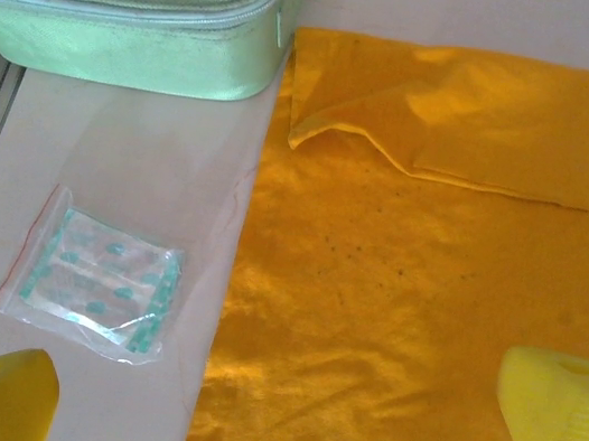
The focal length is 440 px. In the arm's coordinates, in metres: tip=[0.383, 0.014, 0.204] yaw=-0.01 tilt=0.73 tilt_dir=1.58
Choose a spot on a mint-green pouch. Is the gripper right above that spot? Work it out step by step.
Mint-green pouch: pixel (133, 18)
Going straight down, the gripper lands at: (280, 348)
Error right in the picture ~ -0.075 m
Error up in the picture ~ 0.170 m
Picture right, in the arm's axes = (cos(yaw), sin(yaw)) = (cos(-0.01), sin(-0.01)) = (1.000, -0.010)
Picture up, in the arm's axes = (-sin(yaw), cos(yaw)) = (0.010, 1.000)
Move = error right * picture right + error up * picture up = -0.075 * (1.000, -0.010) + 0.170 * (0.010, 1.000) = (-0.073, 0.171) m
Target = tip + move = (0.383, 0.014) + (-0.073, 0.171) = (0.310, 0.185) m
Length of the move = sqrt((-0.073)**2 + 0.171**2) = 0.186 m
Lined up (within 0.02 m)? 0.186 >= 0.02, so no
